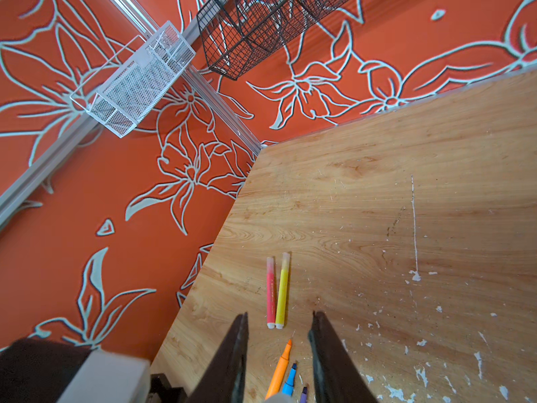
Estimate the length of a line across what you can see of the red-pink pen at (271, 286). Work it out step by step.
True size ≈ 13.5 cm
Edge pixels: (271, 257), (271, 328)
Size in pixels = 328 − 257 = 71 px
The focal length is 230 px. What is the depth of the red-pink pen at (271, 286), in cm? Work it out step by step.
Distance = focal length × true size ÷ size in pixels = 230 × 13.5 ÷ 71 = 43.7 cm
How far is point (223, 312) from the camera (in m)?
0.518
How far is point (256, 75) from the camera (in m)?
0.654
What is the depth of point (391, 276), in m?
0.339
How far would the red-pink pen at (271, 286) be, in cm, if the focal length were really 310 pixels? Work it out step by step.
Distance = focal length × true size ÷ size in pixels = 310 × 13.5 ÷ 71 = 58.9 cm
